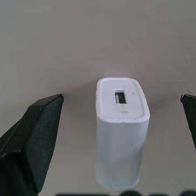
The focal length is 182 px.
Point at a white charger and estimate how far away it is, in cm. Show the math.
Position in the image: (122, 130)
Endpoints: (96, 133), (146, 133)
Size in pixels = 146 - 96 = 50 px
Actual size: about 2.3 cm
Depth = focal length * actual size / size in pixels = 182 * 2.3 / 50 = 8.4 cm
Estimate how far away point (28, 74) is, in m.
0.10
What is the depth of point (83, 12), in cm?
8.9
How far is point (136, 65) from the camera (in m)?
0.10
